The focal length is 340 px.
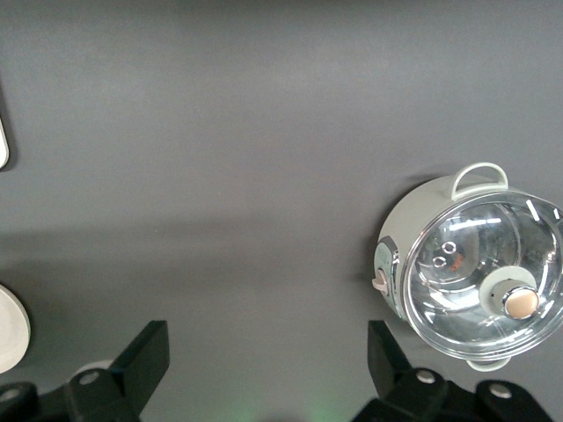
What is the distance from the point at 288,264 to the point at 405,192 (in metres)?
0.23

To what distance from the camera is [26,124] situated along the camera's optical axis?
515mm

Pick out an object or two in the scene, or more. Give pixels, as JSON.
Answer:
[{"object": "plate", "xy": [11, 329]}, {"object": "glass-lidded pot", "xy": [475, 272]}]

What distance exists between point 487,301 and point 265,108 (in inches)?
15.78

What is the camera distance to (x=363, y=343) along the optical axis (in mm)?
623

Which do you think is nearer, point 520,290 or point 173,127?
point 520,290

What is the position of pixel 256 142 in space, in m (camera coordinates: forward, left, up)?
(0.527, 0.042, 0.107)

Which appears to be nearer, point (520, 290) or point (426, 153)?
point (520, 290)

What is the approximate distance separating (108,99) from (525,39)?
62.2 centimetres

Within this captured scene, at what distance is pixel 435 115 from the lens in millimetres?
519

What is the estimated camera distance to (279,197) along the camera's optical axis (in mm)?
550

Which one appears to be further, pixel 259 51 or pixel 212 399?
pixel 212 399

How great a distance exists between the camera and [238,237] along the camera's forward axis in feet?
1.86

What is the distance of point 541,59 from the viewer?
0.50 m

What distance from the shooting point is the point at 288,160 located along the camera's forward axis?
0.53 metres

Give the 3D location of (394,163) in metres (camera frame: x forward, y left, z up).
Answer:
(0.538, -0.175, 0.078)

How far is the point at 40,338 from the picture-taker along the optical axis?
2.005ft

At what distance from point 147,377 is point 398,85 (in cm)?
50.7
